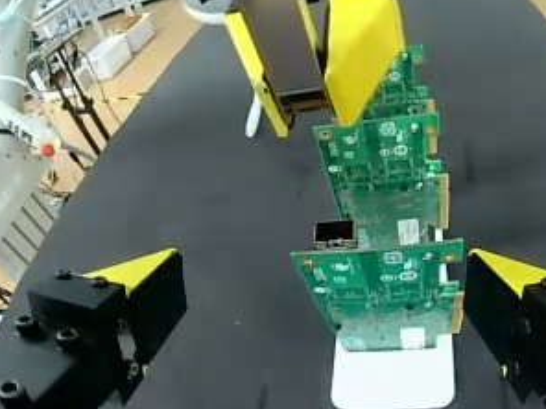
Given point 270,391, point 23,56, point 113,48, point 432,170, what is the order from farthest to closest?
point 113,48 → point 23,56 → point 270,391 → point 432,170

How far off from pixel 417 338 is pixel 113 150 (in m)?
0.495

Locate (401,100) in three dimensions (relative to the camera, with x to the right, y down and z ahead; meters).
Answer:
(0.090, -0.072, 0.255)

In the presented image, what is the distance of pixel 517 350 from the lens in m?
0.071

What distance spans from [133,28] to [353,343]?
3.562 metres

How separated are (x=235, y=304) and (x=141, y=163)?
0.270 m

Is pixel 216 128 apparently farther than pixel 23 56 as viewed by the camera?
No

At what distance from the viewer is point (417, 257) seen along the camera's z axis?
13.9cm

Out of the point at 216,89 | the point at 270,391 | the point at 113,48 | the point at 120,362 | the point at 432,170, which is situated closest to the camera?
the point at 120,362

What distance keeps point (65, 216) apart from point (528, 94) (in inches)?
23.47

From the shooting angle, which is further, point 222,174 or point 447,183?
point 222,174

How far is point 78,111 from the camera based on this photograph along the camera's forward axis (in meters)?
1.642

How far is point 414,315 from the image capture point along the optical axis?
0.588ft

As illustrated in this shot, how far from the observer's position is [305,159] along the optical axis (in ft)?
1.343

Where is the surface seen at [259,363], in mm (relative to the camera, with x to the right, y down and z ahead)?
(-14, 120, 276)

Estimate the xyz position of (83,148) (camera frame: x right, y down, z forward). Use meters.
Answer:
(-1.195, -0.290, 2.231)

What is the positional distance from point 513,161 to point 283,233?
22.5 centimetres

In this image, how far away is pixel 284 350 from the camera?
277 mm

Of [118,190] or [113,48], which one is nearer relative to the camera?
[118,190]

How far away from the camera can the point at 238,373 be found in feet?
0.902

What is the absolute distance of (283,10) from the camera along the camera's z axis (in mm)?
77

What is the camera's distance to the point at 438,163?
202mm

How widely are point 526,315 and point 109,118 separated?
266.8cm
